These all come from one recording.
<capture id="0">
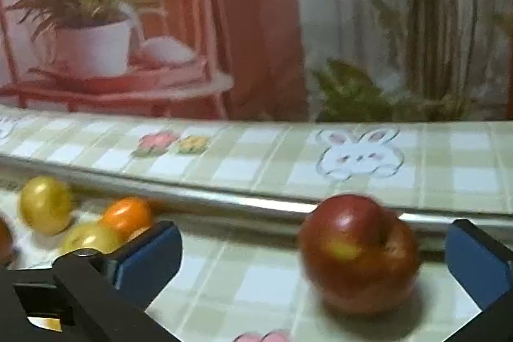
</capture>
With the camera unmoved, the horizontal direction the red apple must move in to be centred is left.
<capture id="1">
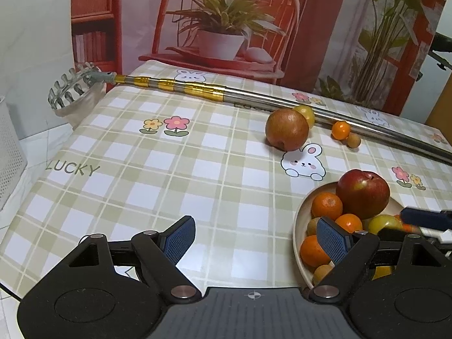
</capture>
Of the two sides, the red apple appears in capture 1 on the right.
